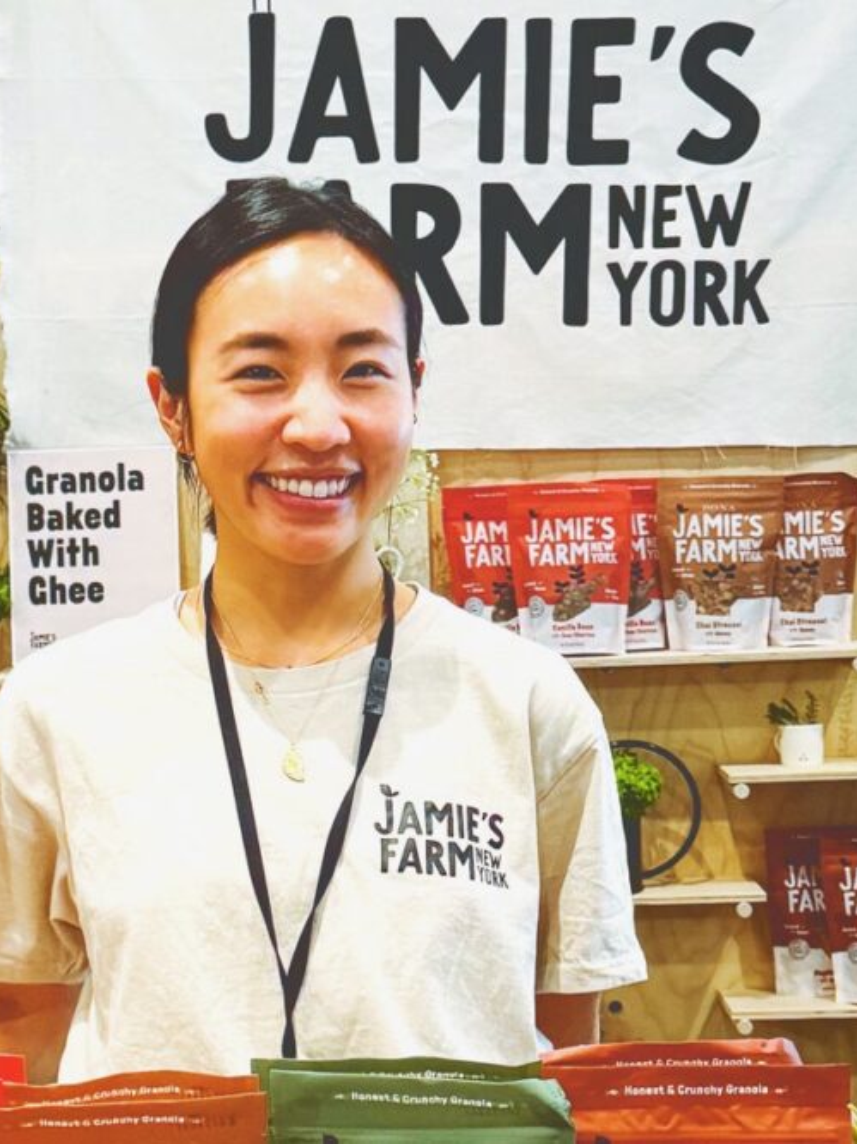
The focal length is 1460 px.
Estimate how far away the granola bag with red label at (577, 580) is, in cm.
300.4
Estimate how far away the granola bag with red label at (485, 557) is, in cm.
301.8
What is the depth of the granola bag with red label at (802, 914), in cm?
306.8
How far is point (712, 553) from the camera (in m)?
3.021
